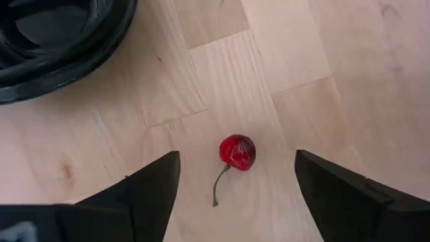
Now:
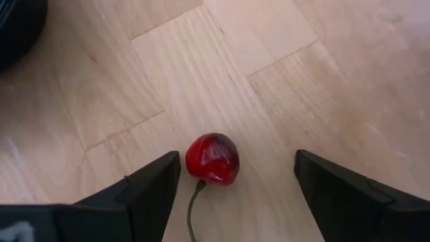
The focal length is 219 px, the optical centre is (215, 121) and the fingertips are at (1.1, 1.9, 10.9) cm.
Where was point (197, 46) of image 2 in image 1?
[239, 63]
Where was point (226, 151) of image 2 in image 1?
[248, 149]
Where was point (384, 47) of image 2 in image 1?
[381, 90]
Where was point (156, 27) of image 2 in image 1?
[211, 42]
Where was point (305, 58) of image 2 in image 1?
[318, 88]
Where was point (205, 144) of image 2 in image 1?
[235, 141]
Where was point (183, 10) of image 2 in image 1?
[233, 31]
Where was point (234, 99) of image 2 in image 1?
[259, 109]
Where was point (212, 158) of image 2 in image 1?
[239, 152]
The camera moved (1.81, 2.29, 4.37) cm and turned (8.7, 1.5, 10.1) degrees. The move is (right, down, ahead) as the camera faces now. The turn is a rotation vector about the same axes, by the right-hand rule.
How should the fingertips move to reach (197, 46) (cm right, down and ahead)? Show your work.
In image 1: (239, 63)
Lens distortion: small
Without the rotation = (239, 63) rotated by (-8.7, -1.5, -10.1) degrees = (225, 95)
Disparity in y = 95 - 46 = 49 px
Pixels from centre = 95 - 121 = -26 px
Depth = (focal length * move down - pixels from centre * move ahead) / disparity = (219 * 2.29 - (-26) * 4.37) / 49 = (501.51 - (-113.62)) / 49 = 615.13 / 49 = 12.6 cm
Right of the camera = (x - centre x) * depth / focal length = (197 - 215) * 12.6 / 219 = -1.0 cm
Down from the camera = (y - centre y) * depth / focal length = (46 - 121) * 12.6 / 219 = -4.3 cm
Offset = (right, down, depth) - fingertips = (-1.0, -4.3, 12.6) - (1.1, 1.9, 10.9) = (-2.1, -6.2, 1.7) cm
Between the fingers? no
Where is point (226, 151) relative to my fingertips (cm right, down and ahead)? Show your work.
In image 1: (248, 149)
Lens distortion: small
Without the rotation = (248, 149) rotated by (-8.7, -1.5, -10.1) degrees = (251, 177)
Disparity in y = 177 - 151 = 26 px
Pixels from centre = 177 - 121 = 56 px
Depth = (focal length * move down - pixels from centre * move ahead) / disparity = (219 * 2.29 - 56 * 4.37) / 26 = (501.51 - 244.72) / 26 = 256.79 / 26 = 9.9 cm
Right of the camera = (x - centre x) * depth / focal length = (226 - 215) * 9.9 / 219 = 0.5 cm
Down from the camera = (y - centre y) * depth / focal length = (151 - 121) * 9.9 / 219 = 1.4 cm
Offset = (right, down, depth) - fingertips = (0.5, 1.4, 9.9) - (1.1, 1.9, 10.9) = (-0.6, -0.5, -1.0) cm
Between the fingers? yes
